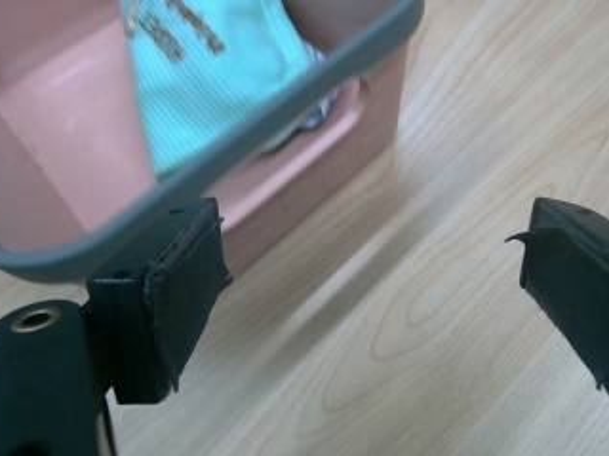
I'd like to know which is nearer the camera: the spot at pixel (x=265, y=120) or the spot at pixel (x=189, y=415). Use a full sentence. Looking at the spot at pixel (x=265, y=120) and the spot at pixel (x=189, y=415), what sits nearer the lens is the spot at pixel (x=265, y=120).
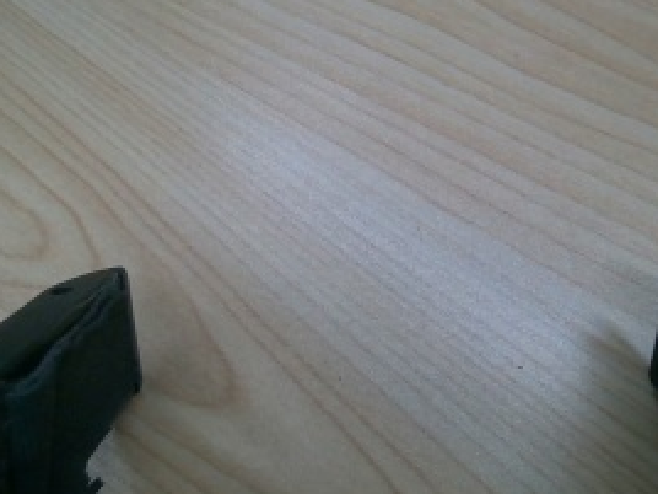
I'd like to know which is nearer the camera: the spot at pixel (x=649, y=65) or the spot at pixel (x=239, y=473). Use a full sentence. Looking at the spot at pixel (x=649, y=65) and the spot at pixel (x=239, y=473), what sits nearer the lens is the spot at pixel (x=239, y=473).
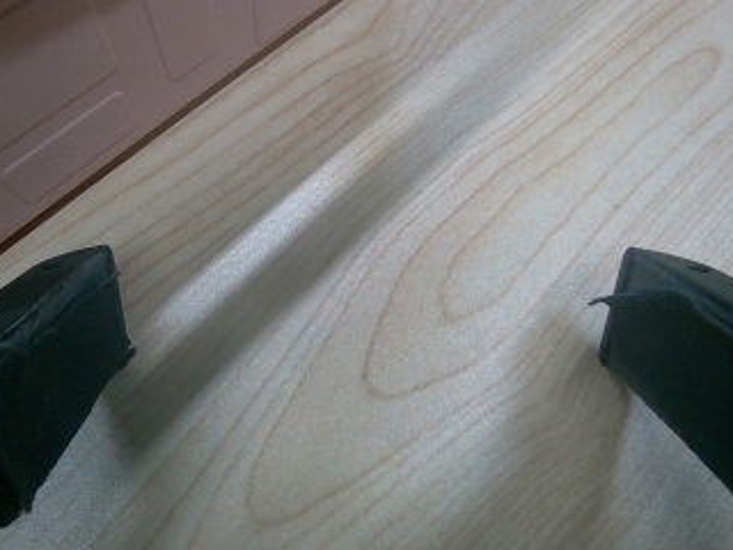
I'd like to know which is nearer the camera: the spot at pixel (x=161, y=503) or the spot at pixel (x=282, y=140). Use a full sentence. Looking at the spot at pixel (x=161, y=503) and the spot at pixel (x=282, y=140), what sits nearer the lens is the spot at pixel (x=161, y=503).
